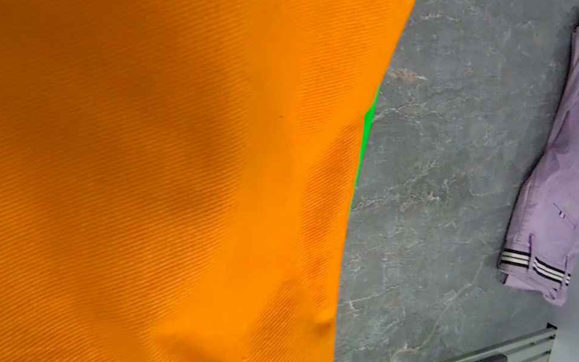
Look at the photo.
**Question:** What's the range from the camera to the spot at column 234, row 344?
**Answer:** Roughly 7.2 in.

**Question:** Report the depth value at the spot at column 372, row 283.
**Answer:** Estimated at 15.4 in.

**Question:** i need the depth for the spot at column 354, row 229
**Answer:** Roughly 14.2 in.

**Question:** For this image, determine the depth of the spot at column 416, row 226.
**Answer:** 16.3 in, roughly.

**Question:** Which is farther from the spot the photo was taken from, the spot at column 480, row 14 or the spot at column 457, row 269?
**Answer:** That would be the spot at column 457, row 269.

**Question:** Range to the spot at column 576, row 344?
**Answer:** Looks like 26.8 in.

